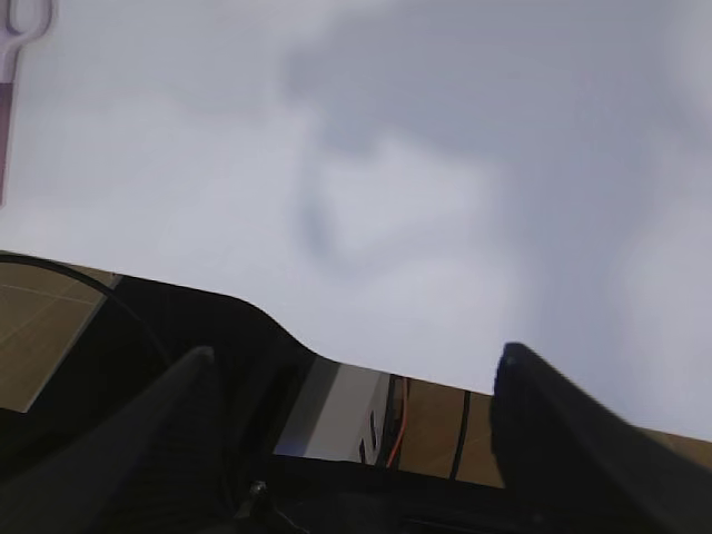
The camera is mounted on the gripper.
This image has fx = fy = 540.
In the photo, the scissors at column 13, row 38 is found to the left of the gripper.
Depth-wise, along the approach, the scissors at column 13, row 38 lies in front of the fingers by 7.2 in.
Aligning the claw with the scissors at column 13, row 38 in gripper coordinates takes 6.2 in left and 2.2 in up.
